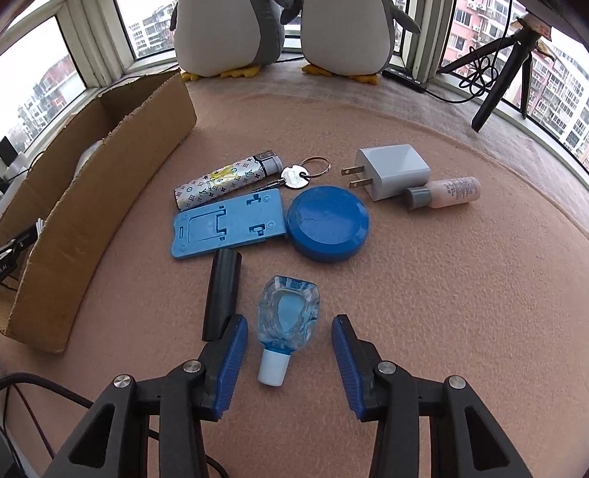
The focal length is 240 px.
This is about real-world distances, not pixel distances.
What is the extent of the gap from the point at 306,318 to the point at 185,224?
10.3 centimetres

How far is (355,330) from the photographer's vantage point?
0.122 metres

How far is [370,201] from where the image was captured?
0.165 m

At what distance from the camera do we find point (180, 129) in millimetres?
195

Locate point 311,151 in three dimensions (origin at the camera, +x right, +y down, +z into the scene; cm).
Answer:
(1.4, -7.2, 19.1)

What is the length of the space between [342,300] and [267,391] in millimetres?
64

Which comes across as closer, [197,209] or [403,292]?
[403,292]

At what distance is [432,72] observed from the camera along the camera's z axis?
268 millimetres

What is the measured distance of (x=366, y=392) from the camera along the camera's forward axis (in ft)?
0.211

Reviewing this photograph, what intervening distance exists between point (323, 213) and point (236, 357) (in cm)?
9.3

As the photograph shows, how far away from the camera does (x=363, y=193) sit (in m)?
0.168

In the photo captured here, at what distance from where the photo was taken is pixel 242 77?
289 millimetres

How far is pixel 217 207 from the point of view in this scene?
15.9 cm

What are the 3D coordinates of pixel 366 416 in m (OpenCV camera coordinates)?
(0.023, 0.054, 0.058)

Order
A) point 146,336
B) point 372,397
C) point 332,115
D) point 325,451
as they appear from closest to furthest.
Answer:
point 372,397, point 325,451, point 146,336, point 332,115

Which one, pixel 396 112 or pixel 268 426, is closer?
pixel 268 426

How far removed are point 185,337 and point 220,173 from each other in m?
0.114

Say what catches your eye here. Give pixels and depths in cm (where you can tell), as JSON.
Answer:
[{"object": "key ring", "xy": [303, 172]}, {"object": "patterned lighter", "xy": [224, 181], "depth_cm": 16.5}, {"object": "small clear blue bottle", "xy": [288, 320]}, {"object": "black cylinder", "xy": [222, 294], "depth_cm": 12.0}, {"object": "white charger plug", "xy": [392, 172], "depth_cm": 14.8}, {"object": "round blue lid", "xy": [328, 223], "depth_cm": 14.0}]
